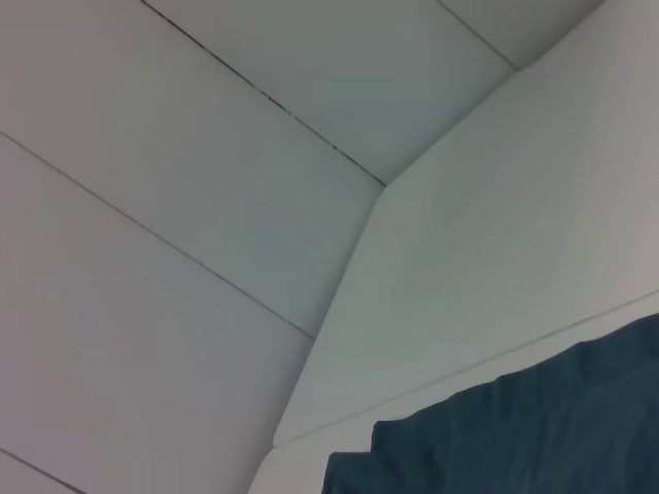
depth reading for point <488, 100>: 105.4 centimetres
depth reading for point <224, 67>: 115.9 centimetres
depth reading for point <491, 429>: 50.6 centimetres
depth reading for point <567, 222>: 59.7 centimetres
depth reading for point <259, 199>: 113.4 centimetres
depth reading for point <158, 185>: 105.0 centimetres
